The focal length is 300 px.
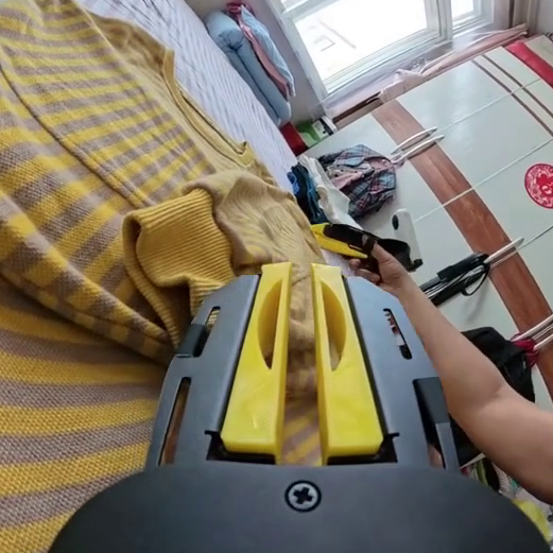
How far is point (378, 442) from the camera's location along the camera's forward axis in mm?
61

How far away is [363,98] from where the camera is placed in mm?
2334

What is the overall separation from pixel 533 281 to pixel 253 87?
77.40 inches

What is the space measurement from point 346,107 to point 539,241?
6.340ft

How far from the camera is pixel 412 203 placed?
183.6 centimetres

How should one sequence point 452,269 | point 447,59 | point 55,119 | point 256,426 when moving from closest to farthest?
point 256,426, point 55,119, point 452,269, point 447,59

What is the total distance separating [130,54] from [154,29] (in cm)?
28.3

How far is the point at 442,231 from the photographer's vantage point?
5.606 feet

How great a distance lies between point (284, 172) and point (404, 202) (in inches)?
47.89

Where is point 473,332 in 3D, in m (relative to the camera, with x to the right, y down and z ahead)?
(1.104, 0.327, 1.440)

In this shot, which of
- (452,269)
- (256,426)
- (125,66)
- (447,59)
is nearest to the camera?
(256,426)

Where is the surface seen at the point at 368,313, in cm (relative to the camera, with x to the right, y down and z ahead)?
(3.0, 1.2, 9.4)

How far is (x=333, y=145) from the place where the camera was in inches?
86.48

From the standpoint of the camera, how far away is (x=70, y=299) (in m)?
0.102

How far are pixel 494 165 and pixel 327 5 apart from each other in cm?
173.6

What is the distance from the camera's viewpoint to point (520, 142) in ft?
5.000

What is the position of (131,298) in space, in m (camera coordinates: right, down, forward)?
(-0.073, 0.012, 0.140)

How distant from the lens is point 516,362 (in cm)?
127.3

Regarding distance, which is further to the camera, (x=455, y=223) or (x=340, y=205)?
(x=455, y=223)

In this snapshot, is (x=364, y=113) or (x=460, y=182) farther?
(x=364, y=113)

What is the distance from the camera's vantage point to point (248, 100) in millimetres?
1059

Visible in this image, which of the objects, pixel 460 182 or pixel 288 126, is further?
pixel 288 126

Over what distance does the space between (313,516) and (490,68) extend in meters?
2.999
